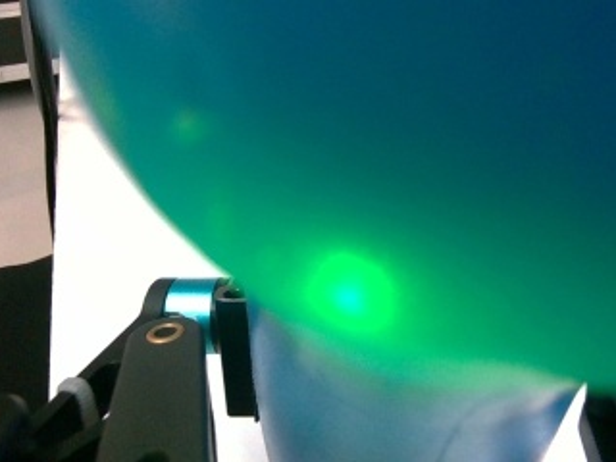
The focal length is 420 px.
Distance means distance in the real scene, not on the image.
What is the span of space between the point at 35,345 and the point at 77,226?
0.358ft

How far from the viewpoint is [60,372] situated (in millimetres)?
164

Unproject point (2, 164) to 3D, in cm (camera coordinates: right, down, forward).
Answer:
(-104.6, -22.9, 149.0)

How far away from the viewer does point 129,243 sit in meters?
0.211

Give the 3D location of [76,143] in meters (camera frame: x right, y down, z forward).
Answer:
(-0.149, -0.056, 0.276)

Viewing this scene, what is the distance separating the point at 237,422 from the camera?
142 millimetres

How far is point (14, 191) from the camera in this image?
137.5 cm

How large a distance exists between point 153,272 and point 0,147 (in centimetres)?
175.2

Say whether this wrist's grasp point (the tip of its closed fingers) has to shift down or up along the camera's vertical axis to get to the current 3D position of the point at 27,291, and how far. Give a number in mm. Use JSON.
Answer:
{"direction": "down", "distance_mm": 37}

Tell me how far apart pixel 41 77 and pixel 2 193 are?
1298mm

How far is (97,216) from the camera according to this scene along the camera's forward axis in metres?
0.227

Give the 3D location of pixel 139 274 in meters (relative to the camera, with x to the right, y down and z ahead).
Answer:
(-0.077, 0.020, 0.197)

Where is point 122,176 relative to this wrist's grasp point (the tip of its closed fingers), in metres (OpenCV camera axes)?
(-0.124, -0.038, 0.139)

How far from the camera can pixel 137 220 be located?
0.223m

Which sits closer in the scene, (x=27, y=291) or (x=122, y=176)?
(x=122, y=176)

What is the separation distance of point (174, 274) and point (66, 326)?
0.047 meters

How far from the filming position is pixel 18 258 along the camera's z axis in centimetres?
115.4

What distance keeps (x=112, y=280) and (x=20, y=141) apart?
5.699 feet

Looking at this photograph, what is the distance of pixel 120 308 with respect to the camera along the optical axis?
0.184 meters

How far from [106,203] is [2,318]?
13.6 centimetres

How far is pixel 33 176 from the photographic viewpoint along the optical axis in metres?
1.433
